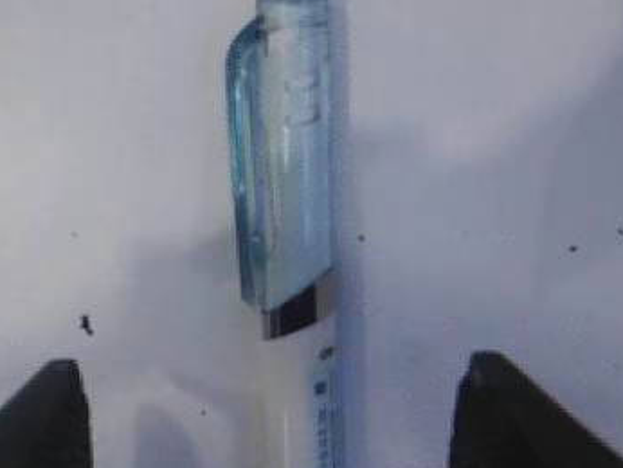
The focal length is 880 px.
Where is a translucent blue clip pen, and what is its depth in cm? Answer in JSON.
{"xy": [279, 58], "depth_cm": 13.5}
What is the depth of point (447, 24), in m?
0.138
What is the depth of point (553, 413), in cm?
9.9
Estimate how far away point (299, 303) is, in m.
0.138
